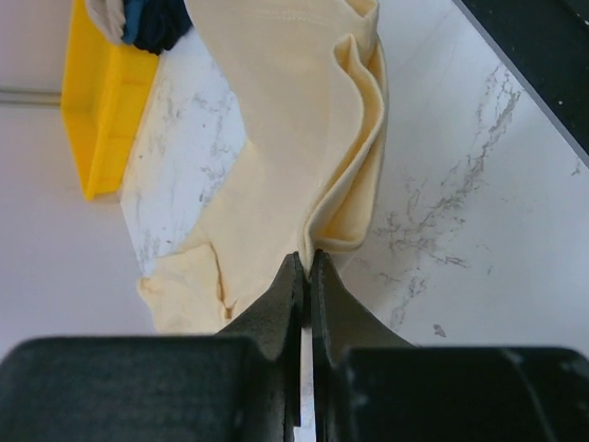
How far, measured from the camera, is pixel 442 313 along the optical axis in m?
0.29

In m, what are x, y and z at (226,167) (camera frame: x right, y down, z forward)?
(-0.081, -0.064, 0.500)

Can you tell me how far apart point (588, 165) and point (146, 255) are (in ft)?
2.31

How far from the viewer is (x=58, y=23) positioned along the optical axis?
2.498 feet

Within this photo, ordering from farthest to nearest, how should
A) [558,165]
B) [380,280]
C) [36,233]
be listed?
[36,233], [380,280], [558,165]

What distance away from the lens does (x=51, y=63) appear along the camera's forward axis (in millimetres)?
827

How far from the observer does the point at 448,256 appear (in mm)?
279

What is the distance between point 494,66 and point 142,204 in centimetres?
64.6

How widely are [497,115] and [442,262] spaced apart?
103 millimetres

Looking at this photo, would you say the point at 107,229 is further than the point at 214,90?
Yes

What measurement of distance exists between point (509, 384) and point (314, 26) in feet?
0.63

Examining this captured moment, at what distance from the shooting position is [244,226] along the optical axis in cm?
46.9

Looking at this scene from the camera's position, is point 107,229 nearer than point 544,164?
No

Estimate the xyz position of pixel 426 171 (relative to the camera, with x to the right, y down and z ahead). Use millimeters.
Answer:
(92, -34, 284)

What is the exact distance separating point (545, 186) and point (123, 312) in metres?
0.71

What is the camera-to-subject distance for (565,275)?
222 mm

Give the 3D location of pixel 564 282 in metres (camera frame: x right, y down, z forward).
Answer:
(0.151, 0.035, 0.223)

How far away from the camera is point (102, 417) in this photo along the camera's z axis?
3.1 cm

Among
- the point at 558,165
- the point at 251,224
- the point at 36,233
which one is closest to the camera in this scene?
the point at 558,165

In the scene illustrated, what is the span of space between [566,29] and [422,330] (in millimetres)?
212

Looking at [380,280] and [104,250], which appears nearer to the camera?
[380,280]

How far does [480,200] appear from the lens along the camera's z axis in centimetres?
25.6

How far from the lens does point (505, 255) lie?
0.811 feet
